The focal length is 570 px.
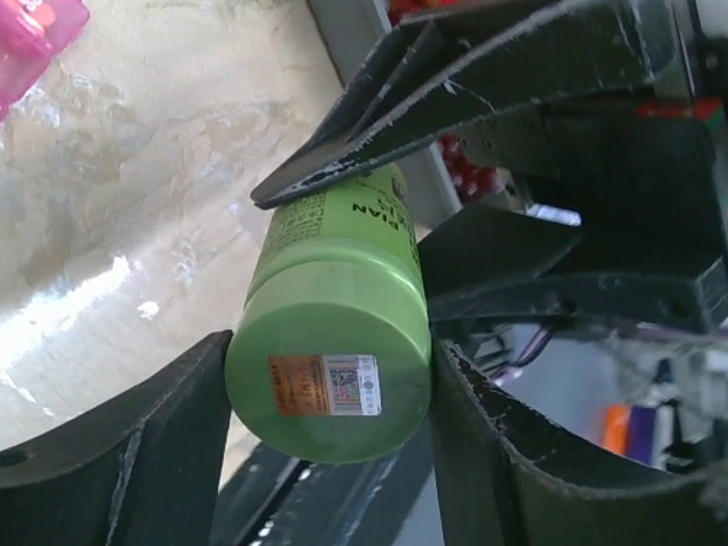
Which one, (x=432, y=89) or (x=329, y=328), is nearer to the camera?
(x=329, y=328)

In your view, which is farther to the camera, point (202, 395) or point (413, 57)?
point (413, 57)

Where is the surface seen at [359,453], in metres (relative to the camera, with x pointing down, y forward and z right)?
(0.045, 0.142, -0.001)

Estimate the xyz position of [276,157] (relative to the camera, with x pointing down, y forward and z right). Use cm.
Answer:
(-7.1, 34.7, -5.4)

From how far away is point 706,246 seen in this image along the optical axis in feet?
0.492

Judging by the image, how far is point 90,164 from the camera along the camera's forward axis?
0.839ft

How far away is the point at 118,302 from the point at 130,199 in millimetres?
50

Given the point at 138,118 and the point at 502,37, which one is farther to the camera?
the point at 138,118

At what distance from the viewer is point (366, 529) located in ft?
1.315

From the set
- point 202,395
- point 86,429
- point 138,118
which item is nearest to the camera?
point 86,429

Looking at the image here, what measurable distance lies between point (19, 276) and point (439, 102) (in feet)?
0.618

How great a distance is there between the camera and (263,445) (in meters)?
0.358

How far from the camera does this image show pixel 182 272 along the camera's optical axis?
29.4cm

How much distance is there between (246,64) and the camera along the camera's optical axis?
0.329 m

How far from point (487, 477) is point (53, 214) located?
0.228m

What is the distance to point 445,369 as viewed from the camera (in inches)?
4.68

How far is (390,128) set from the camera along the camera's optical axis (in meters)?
0.155

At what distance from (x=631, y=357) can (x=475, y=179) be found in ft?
2.230

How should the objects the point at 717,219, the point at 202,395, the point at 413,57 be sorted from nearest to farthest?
the point at 202,395, the point at 717,219, the point at 413,57

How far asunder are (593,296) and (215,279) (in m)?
0.206

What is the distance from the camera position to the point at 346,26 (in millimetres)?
358

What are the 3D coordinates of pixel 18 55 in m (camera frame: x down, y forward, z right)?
(-0.085, 0.215, -0.135)

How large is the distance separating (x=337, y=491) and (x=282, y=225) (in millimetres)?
270
